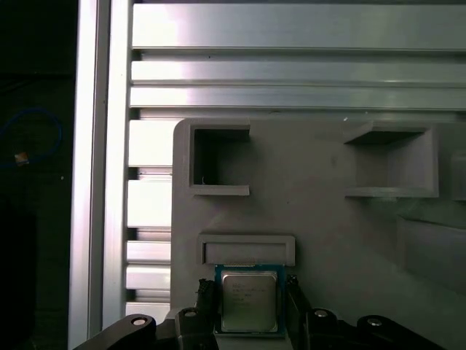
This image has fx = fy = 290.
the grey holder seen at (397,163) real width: 0.05 m
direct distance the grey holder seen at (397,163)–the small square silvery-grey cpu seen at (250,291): 0.11 m
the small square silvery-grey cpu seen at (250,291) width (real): 0.03 m
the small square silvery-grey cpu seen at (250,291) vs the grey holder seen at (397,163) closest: the small square silvery-grey cpu
